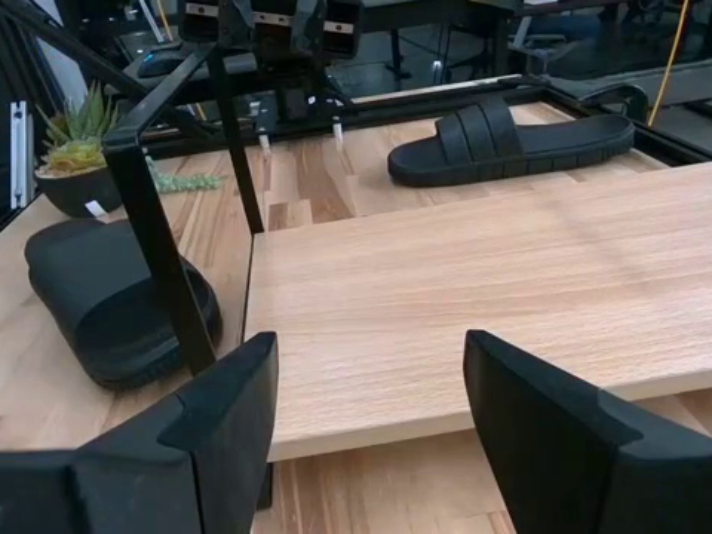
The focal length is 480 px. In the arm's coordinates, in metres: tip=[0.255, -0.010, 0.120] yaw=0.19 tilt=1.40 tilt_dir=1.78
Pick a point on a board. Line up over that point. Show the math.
Board: at (518, 282)
Going straight down, the gripper lands: below the picture
Gap right in the picture ≈ 0.087 m
Gap up in the picture ≈ 0.152 m
Picture right, in the arm's axes = (cos(yaw), sin(yaw)) = (cos(0.19), sin(0.19)) = (0.982, 0.189)
Picture up, in the arm's axes = (-sin(yaw), cos(yaw)) = (-0.189, 0.982)
Move = gap right × picture right + gap up × picture up = 0.087 × (0.982, 0.189) + 0.152 × (-0.189, 0.982) = (0.057, 0.166) m
Target = tip + move = (0.255, -0.010) + (0.057, 0.166) = (0.312, 0.156) m
Distance to move = √(0.057² + 0.166²) = 0.176 m
Lined up already (within 0.02 m)? 0.176 ≥ 0.02, so no
